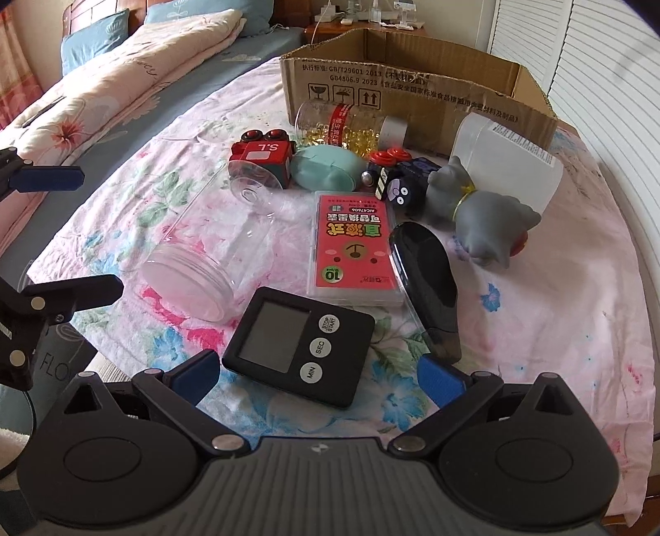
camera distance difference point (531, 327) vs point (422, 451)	4.1 inches.
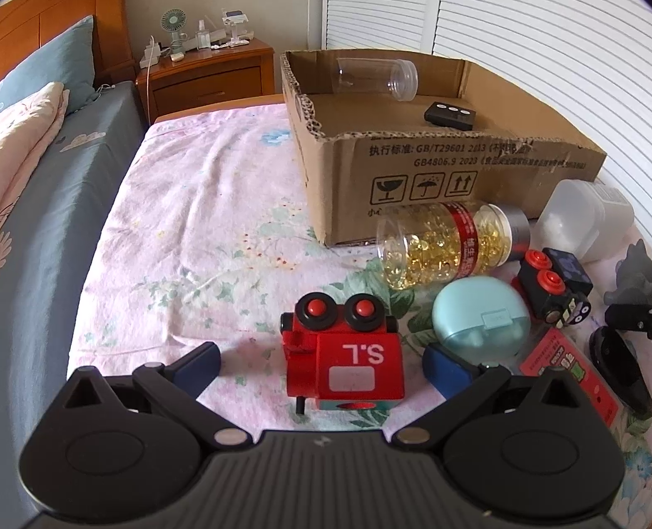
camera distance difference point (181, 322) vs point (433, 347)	1.1 inches.
